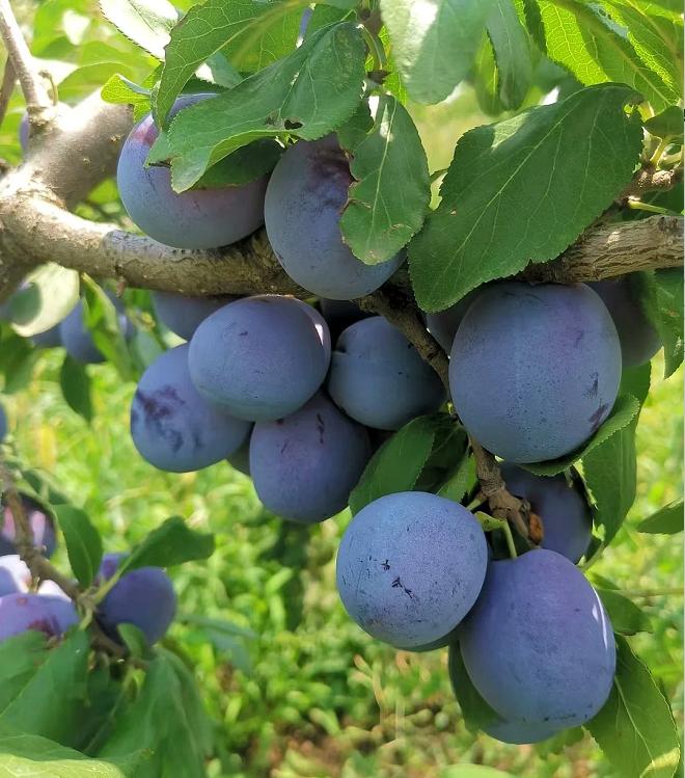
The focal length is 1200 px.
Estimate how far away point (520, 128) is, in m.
0.330
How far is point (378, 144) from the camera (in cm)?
31.2
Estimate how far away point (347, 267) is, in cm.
32.2
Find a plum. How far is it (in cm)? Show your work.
Position in the image: (539, 642)
Edge pixels: (520, 557), (562, 727)
Span in pixels = sqrt((562 - 520)^2 + (727 - 557)^2) = 175 px
True span: about 5.0 cm
Depth = focal length * true span / span in pixels = 1200 * 5.0 / 175 = 34.3 cm
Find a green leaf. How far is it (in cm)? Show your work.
Position in the image: (523, 192)
Edge pixels: (413, 286), (633, 97)
Span in pixels = sqrt((633 - 413)^2 + (286 - 97)^2) = 290 px
True span: about 7.8 cm
Depth = focal length * true span / span in pixels = 1200 * 7.8 / 290 = 32.3 cm
